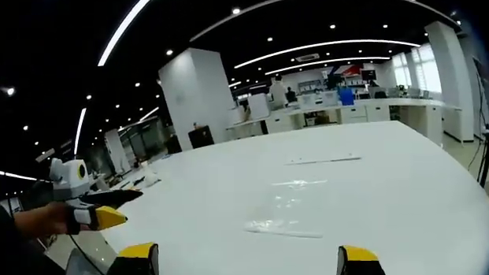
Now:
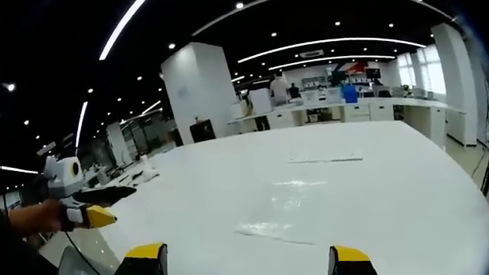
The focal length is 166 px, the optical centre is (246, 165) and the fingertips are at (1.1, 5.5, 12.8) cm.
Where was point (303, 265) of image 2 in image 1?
[309, 259]
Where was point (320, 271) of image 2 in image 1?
[328, 267]
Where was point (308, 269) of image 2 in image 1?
[314, 262]
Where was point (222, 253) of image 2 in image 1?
[228, 250]
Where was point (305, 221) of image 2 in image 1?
[308, 217]
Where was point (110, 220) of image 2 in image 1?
[120, 220]
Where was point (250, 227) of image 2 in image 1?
[255, 225]
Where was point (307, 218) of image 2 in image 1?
[310, 215]
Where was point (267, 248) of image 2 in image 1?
[272, 244]
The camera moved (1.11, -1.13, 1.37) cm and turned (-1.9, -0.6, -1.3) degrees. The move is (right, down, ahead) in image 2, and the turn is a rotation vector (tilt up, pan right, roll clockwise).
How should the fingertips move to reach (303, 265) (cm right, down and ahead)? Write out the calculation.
In image 1: (309, 259)
Lens distortion: too large to triangulate
Estimated depth: about 22.2 cm
Right of the camera: about 9.2 cm
Down from the camera: about 16.2 cm
From the fingertips = (right, down, depth) - fingertips = (9.2, 16.2, 22.2) - (1.1, 5.5, 12.8) = (8.1, 10.7, 9.4) cm
Is that point where the fingertips would close? no
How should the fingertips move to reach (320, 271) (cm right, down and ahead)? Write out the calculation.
In image 1: (328, 267)
Lens distortion: too large to triangulate
Estimated depth: about 20.1 cm
Right of the camera: about 11.5 cm
Down from the camera: about 16.4 cm
From the fingertips = (right, down, depth) - fingertips = (11.5, 16.4, 20.1) - (1.1, 5.5, 12.8) = (10.4, 10.9, 7.3) cm
Is that point where the fingertips would close? no
